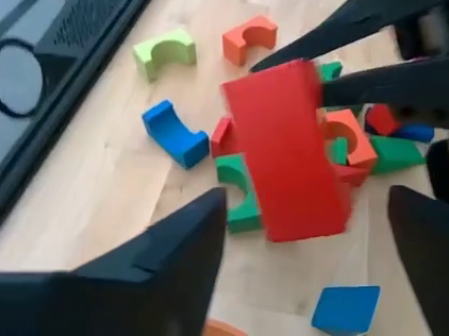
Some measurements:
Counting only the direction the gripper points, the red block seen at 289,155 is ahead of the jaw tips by 1.3 cm.
